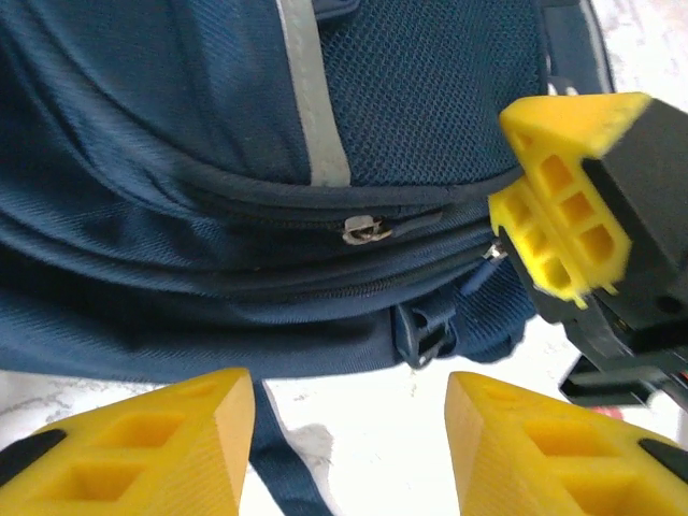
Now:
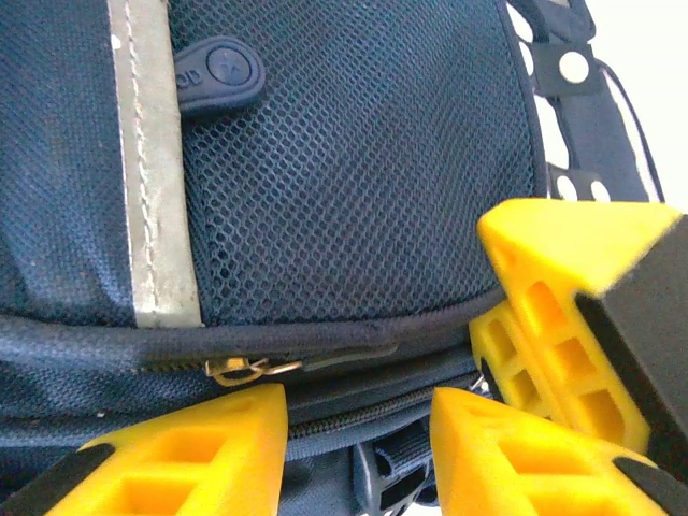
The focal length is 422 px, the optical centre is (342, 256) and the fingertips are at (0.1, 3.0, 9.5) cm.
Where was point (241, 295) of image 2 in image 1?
[369, 166]
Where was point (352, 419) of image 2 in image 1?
[408, 278]
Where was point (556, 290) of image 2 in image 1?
[565, 159]
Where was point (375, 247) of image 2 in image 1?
[442, 133]
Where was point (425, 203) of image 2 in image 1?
[470, 100]
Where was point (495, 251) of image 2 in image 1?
[515, 137]
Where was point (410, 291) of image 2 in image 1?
[466, 166]
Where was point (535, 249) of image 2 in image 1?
[549, 130]
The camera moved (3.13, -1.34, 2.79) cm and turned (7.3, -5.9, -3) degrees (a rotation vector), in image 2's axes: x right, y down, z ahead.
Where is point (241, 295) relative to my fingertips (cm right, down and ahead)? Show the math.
Match in image 1: (369, 166)
Lens distortion: small
With the camera's turn undone = (369, 166) rotated by (-7.3, 5.9, 3) degrees = (415, 223)
Disparity in x = 415 - 241 = 174 px
Pixels from centre = 415 - 342 = 73 px
Depth = (focal length * move right - pixels from centre * move ahead) / disparity = (422 * 3.13 - 73 * 2.79) / 174 = (1320.86 - 203.67) / 174 = 1117.19 / 174 = 6.4 cm
Right of the camera = (x - centre x) * depth / focal length = (241 - 342) * 6.4 / 422 = -1.5 cm
Down from the camera = (y - centre y) * depth / focal length = (295 - 256) * 6.4 / 422 = 0.6 cm
Offset = (right, down, depth) - fingertips = (-1.5, 0.6, 6.4) - (0.1, 3.0, 9.5) = (-1.6, -2.4, -3.1) cm
Between the fingers? no
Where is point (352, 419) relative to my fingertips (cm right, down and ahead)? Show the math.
Match in image 1: (408, 278)
Lens distortion: small
With the camera's turn undone = (408, 278) rotated by (-7.3, 5.9, 3) degrees = (452, 338)
Disparity in x = 452 - 352 = 100 px
Pixels from centre = 452 - 342 = 110 px
Depth = (focal length * move right - pixels from centre * move ahead) / disparity = (422 * 3.13 - 110 * 2.79) / 100 = (1320.86 - 306.9) / 100 = 1013.96 / 100 = 10.1 cm
Right of the camera = (x - centre x) * depth / focal length = (352 - 342) * 10.1 / 422 = 0.2 cm
Down from the camera = (y - centre y) * depth / focal length = (419 - 256) * 10.1 / 422 = 3.9 cm
Offset = (right, down, depth) - fingertips = (0.2, 3.9, 10.1) - (0.1, 3.0, 9.5) = (0.1, 0.9, 0.6) cm
Between the fingers? maybe
